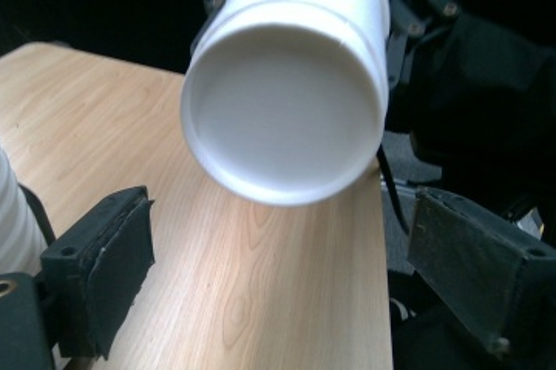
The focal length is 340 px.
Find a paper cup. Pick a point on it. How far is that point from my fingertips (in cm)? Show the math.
Where the fingertips would meet: pixel (272, 207), depth ≈ 11.4 cm
Paper cup: pixel (283, 110), depth ≈ 9.9 cm
Forward = object depth - fingertip depth = 9.9 - 11.4 = -1.5 cm
Right of the fingertips ≈ 0.2 cm
Down from the fingertips ≈ -2.9 cm
Total distance = √(forward² + right² + down²) = √((-1.5)² + 0.2² + (-2.9)²) = 3.3 cm
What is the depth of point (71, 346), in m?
0.068
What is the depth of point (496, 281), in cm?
6.5
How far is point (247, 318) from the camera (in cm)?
28.2
